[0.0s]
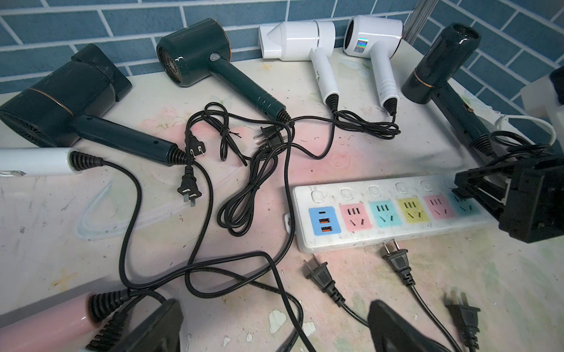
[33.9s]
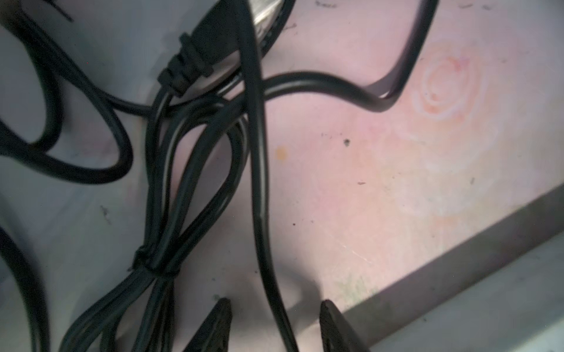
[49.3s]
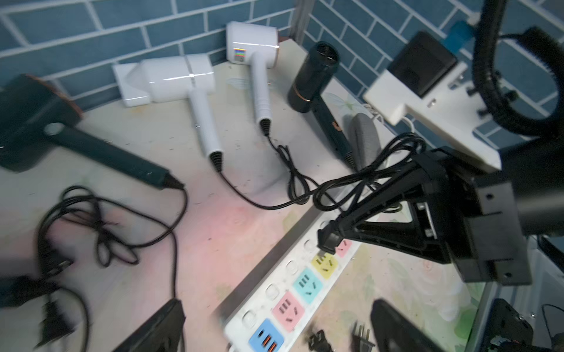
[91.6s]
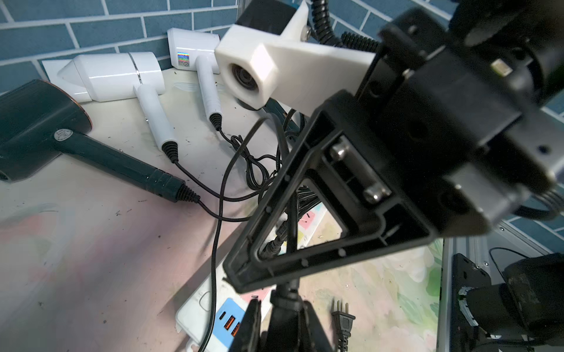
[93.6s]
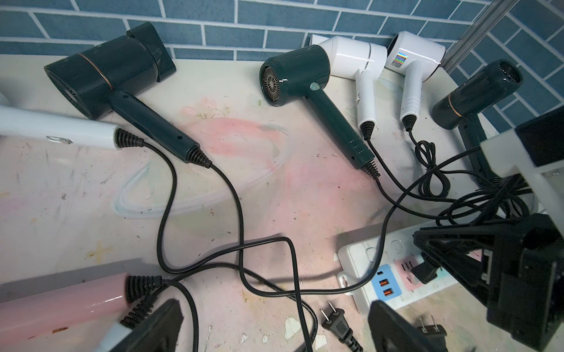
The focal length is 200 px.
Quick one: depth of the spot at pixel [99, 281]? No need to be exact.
183 millimeters.
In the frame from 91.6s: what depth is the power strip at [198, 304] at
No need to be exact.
208 millimeters.
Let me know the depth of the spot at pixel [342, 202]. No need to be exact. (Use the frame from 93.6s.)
303 millimeters.
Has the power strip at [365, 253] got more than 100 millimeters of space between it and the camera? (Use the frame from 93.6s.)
Yep.
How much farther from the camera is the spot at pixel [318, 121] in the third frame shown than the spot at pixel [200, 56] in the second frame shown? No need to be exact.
342 millimeters.
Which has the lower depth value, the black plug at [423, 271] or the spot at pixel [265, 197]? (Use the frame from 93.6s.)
The black plug at [423, 271].
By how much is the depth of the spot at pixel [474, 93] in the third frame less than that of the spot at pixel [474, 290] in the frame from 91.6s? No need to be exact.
210 millimeters.
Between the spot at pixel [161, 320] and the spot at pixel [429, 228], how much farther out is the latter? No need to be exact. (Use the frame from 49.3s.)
57 millimeters.
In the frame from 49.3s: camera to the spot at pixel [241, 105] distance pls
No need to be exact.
412 millimeters.
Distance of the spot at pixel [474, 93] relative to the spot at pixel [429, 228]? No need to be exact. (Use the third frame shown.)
82 millimeters.
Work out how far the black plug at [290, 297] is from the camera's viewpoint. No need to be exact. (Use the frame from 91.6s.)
77 millimeters.
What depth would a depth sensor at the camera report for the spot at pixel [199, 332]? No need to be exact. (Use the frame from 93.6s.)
204 millimeters.
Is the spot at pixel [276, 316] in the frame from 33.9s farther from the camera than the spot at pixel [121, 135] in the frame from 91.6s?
Nope.
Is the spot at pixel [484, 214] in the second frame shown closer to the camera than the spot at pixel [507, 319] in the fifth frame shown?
Yep.
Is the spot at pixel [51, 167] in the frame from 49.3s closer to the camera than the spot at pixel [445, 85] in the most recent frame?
Yep.
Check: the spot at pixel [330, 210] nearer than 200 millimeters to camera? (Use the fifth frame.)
Nope.
